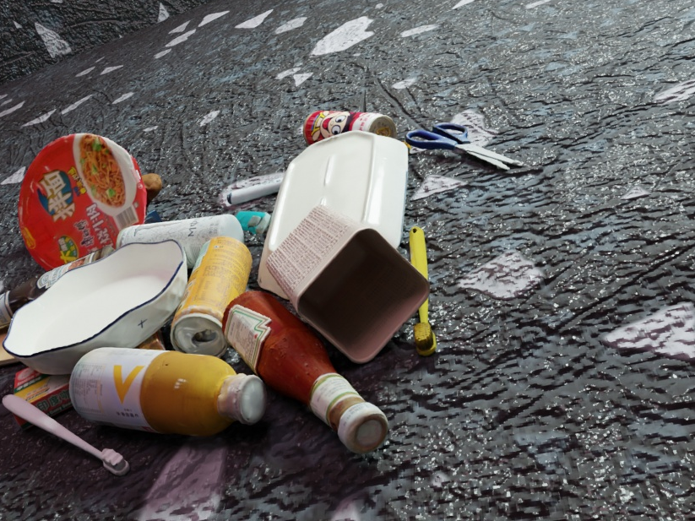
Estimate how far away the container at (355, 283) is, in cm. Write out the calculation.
Opposite edges: (292, 230), (398, 329)
True size across the view ≈ 12.4 cm
Size in the image = √((398 - 292)² + (329 - 230)²) = 145 px
Focal length ≈ 770 px
Distance = focal length · true size / size in the image = 770 · 12.4 / 145 = 65.8 cm
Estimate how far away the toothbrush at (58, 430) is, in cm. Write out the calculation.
Opposite edges: (3, 396), (128, 471)
True size across the view ≈ 12.8 cm
Size in the image = √((128 - 3)² + (471 - 396)²) = 146 px
Distance = focal length · true size / size in the image = 770 · 12.8 / 146 = 67.5 cm
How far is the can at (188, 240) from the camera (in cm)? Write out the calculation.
Opposite edges: (116, 246), (243, 231)
True size across the view ≈ 14.9 cm
Size in the image = √((243 - 116)² + (246 - 231)²) = 128 px
Distance = focal length · true size / size in the image = 770 · 14.9 / 128 = 89.6 cm
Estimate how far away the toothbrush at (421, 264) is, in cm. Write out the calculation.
Opposite edges: (413, 226), (426, 356)
True size across the view ≈ 11.5 cm
Size in the image = √((426 - 413)² + (356 - 226)²) = 131 px
Distance = focal length · true size / size in the image = 770 · 11.5 / 131 = 67.6 cm
